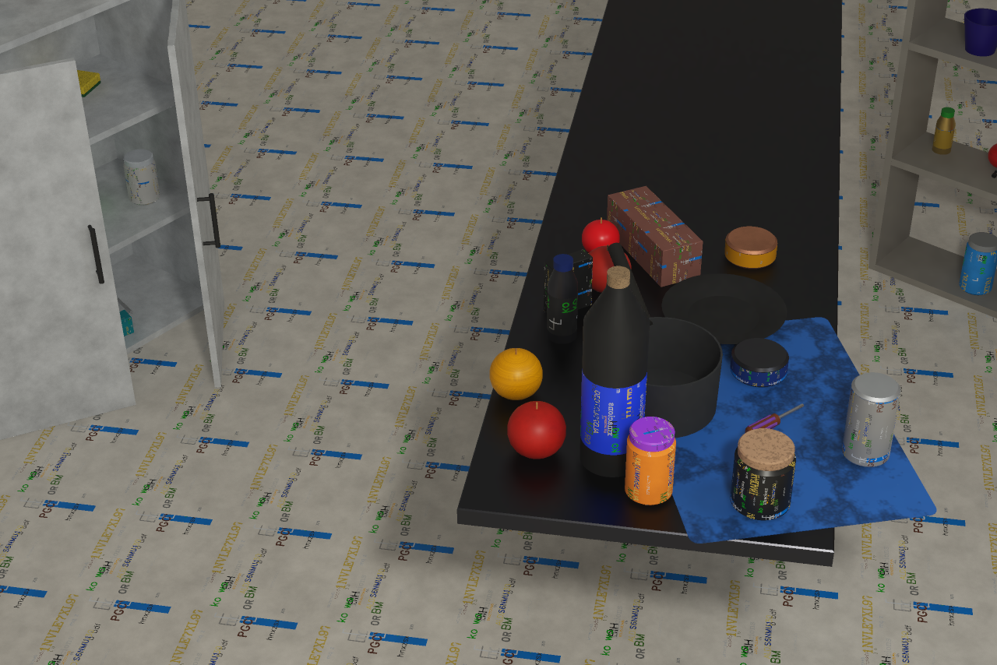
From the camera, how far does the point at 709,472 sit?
88.56 inches

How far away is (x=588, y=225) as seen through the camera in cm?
268.2

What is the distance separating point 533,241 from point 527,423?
187.3cm

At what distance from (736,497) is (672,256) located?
21.76 inches

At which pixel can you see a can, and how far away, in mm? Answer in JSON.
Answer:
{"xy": [871, 419], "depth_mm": 2201}

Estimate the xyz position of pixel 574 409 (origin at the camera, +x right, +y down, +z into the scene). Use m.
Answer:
(0.111, 0.112, 2.368)

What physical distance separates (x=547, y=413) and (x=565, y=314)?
0.876 ft

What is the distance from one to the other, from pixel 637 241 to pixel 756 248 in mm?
195

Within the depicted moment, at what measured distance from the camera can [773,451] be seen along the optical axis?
83.70 inches

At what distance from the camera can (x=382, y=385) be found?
3591mm

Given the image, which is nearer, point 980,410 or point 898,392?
point 898,392

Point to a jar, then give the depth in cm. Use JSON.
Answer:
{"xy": [650, 461], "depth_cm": 214.2}

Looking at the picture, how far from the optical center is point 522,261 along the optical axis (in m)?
3.995

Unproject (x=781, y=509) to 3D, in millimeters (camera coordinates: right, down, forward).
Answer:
(377, 236, 2158)

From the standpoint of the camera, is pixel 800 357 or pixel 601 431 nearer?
pixel 601 431

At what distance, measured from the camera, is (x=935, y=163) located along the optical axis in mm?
3747

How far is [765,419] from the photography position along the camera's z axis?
231.4 cm

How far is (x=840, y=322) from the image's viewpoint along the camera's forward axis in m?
3.770

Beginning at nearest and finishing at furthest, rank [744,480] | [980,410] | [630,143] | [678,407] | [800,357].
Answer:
[744,480], [678,407], [800,357], [630,143], [980,410]
